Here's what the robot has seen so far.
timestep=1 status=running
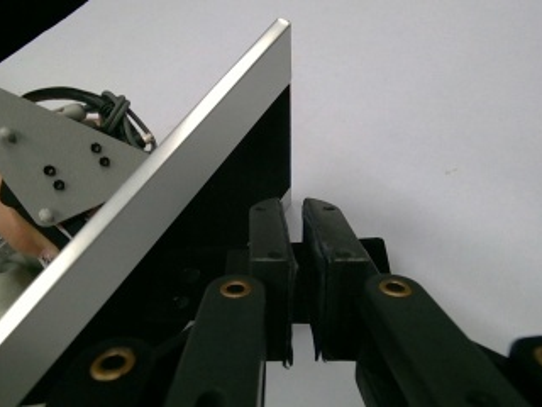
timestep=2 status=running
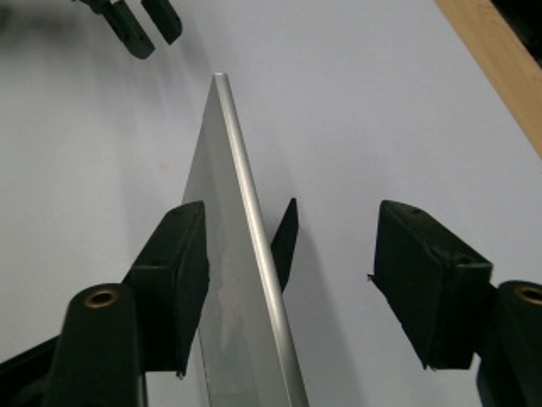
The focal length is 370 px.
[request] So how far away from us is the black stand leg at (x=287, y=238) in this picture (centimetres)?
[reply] 29.4
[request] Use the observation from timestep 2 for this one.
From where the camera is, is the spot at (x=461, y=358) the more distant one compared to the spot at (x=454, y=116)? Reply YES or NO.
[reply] NO
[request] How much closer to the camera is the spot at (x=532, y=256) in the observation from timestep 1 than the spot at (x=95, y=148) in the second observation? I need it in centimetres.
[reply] 9.4
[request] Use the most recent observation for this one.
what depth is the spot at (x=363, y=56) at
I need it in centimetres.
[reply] 39.4
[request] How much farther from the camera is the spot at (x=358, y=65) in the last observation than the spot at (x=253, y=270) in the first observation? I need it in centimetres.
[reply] 31.1
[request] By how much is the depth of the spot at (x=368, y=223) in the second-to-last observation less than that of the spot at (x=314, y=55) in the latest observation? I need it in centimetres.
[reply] 13.0
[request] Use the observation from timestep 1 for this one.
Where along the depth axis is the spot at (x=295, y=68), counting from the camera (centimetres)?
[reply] 36.8
